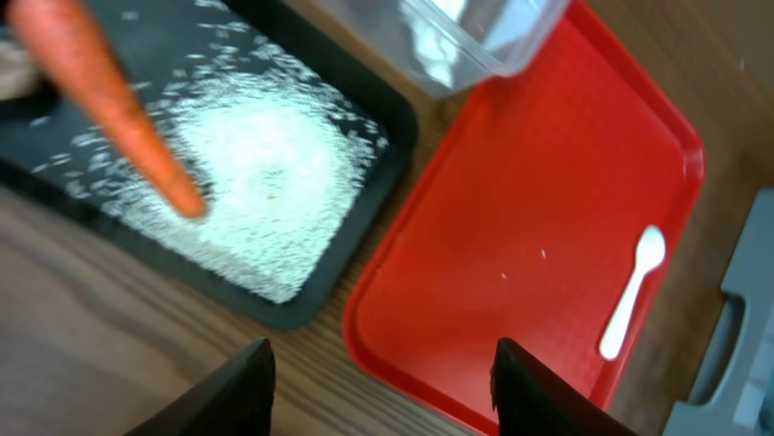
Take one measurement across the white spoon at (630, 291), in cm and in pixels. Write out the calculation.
Physical span ≈ 15.4 cm
Edges: (601, 354), (660, 231)
Span in pixels = √((660 − 601)² + (354 − 231)²) = 136 px
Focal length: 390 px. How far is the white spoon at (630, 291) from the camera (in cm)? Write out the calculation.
Depth = focal length × physical span ÷ span in pixels = 390 × 15.4 ÷ 136 = 44.2 cm
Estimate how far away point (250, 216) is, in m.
0.28
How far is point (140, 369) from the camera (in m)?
0.26
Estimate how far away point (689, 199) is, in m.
0.45
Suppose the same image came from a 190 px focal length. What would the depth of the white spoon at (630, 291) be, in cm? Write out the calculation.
Depth = focal length × physical span ÷ span in pixels = 190 × 15.4 ÷ 136 = 21.5 cm
